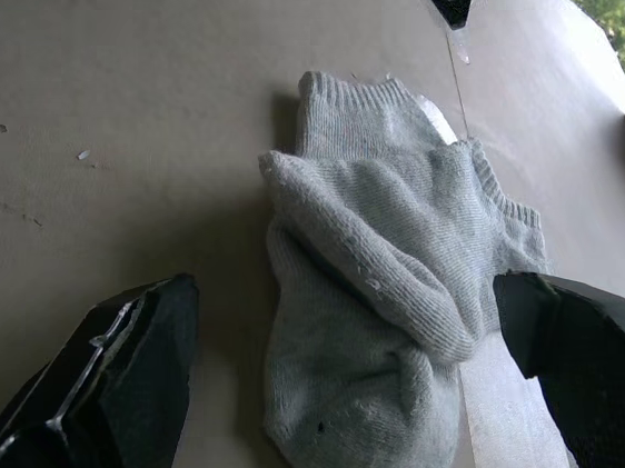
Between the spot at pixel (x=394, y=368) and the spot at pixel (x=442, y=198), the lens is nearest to the spot at pixel (x=394, y=368).
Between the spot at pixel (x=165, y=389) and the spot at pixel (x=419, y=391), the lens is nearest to the spot at pixel (x=165, y=389).
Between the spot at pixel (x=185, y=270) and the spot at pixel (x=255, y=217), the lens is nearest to the spot at pixel (x=185, y=270).
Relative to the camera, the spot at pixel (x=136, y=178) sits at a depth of 4.8 inches.
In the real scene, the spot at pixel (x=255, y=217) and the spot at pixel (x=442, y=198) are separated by 3.2 inches, point to point.
